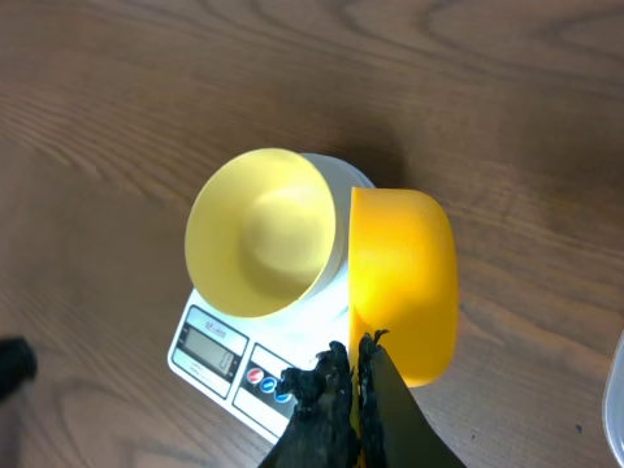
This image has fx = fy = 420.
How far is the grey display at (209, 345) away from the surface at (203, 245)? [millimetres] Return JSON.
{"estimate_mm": 94}
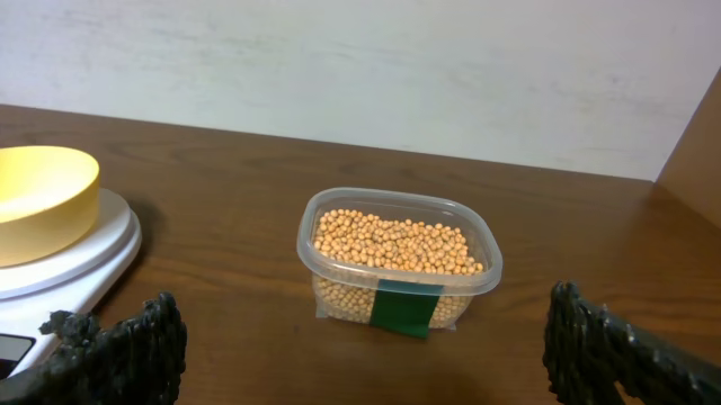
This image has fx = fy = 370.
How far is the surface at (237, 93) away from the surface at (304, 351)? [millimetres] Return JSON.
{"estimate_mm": 443}
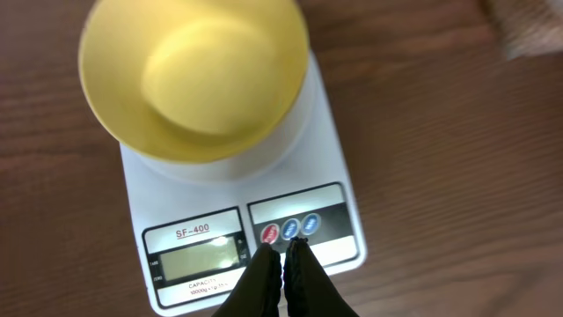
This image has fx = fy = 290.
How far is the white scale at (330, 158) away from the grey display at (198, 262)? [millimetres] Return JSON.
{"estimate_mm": 116}
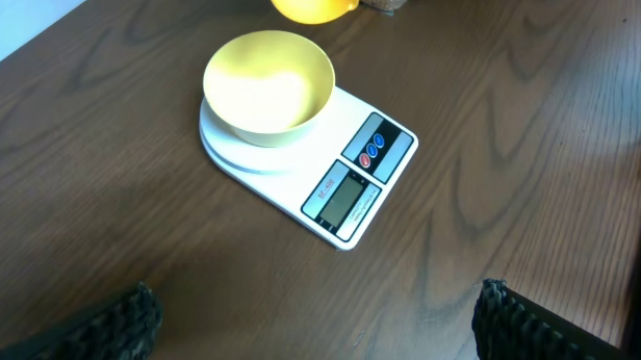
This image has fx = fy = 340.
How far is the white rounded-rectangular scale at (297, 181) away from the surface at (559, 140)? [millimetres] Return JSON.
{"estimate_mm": 315}
